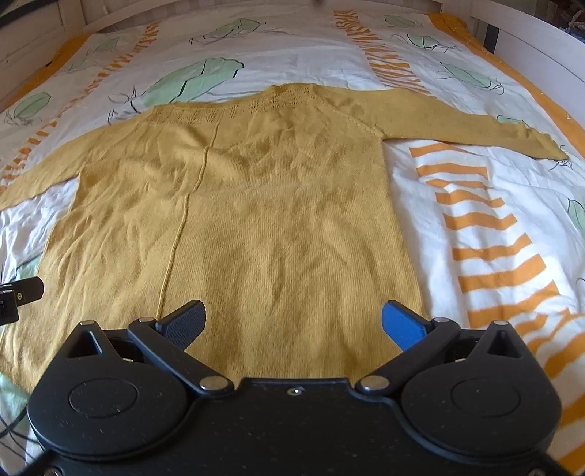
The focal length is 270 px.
Operator: For this image, is pixel (267, 285) less than 50 cm away from the camera?
Robot: yes
Operator: Ranking pixel (116, 312) and pixel (365, 177) by distance from the camera, which comes out farther?
Robot: Pixel (365, 177), I'd say.
Operator: Next, the distance between pixel (116, 312) and pixel (267, 285).
Robot: The distance is about 12.5 cm.
Operator: How far into the scene is pixel (387, 141), counting from the camera?
Robot: The camera is 30.4 cm from pixel (387, 141).
Operator: how far apart pixel (306, 127) and pixel (440, 167)
Robot: Best guess: 16.5 cm.
Operator: Compute the depth of pixel (101, 308) in camera coordinates.
Robot: Roughly 18.1 cm.
Operator: Work out how far pixel (306, 127) is from the camera's viewpoint.
Robot: I'd estimate 31.2 cm.
Operator: I'm checking: pixel (440, 167) further than 19 cm from the camera?
Robot: yes
